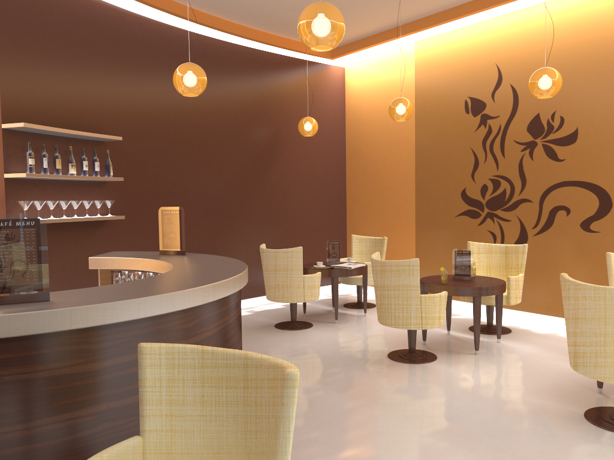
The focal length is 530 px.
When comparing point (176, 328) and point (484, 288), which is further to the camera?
point (484, 288)

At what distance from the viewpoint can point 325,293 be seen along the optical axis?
28.8 feet

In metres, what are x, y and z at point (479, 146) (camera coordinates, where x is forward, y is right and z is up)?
(7.12, 2.32, 1.12)

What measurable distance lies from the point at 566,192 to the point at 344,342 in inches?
125

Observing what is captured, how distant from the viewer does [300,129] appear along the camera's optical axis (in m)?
7.80

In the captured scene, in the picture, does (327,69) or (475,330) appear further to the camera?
(327,69)

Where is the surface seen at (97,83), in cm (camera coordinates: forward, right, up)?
(585, -230, 161)

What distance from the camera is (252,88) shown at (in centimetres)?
783

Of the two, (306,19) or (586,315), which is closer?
(306,19)

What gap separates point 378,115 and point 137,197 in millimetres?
4108

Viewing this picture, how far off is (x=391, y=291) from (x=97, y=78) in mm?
3928

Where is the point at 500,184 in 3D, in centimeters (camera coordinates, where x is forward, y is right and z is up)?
(691, 252, 60)

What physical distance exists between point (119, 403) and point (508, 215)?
5634mm

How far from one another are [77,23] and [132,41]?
772 mm

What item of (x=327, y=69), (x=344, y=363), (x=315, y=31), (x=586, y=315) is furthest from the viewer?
(x=327, y=69)

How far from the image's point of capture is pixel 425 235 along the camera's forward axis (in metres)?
7.90

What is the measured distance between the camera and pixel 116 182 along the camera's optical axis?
240 inches

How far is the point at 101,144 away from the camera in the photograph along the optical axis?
5910 mm

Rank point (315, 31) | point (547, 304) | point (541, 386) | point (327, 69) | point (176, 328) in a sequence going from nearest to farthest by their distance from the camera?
1. point (176, 328)
2. point (315, 31)
3. point (541, 386)
4. point (547, 304)
5. point (327, 69)

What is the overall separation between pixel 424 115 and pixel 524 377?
4.37 m

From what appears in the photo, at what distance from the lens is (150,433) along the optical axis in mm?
2007

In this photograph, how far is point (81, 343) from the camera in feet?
7.93

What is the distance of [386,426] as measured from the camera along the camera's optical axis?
3633mm
